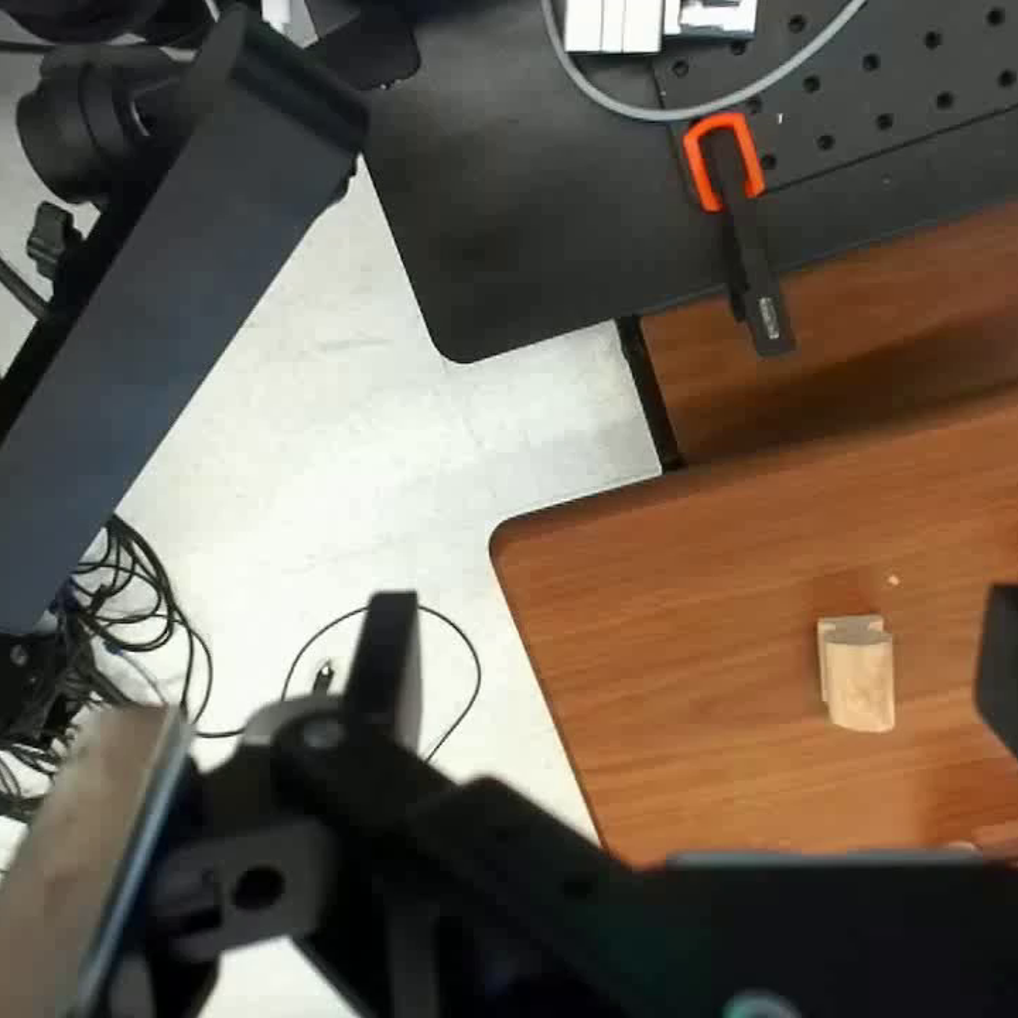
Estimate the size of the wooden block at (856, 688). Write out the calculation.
Actual size ≈ 5.7 cm
Edges: (853, 617), (859, 730)
Apparent size = sqrt((859 - 853)^2 + (730 - 617)^2) = 113 px
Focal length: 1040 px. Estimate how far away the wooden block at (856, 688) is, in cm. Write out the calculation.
Distance = focal length * actual size / apparent size = 1040 * 5.7 / 113 = 52.5 cm
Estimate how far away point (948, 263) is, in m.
1.171
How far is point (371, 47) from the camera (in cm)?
46.5
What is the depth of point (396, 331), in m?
1.359
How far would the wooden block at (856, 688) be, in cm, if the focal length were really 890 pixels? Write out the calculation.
Distance = focal length * actual size / apparent size = 890 * 5.7 / 113 = 44.9 cm
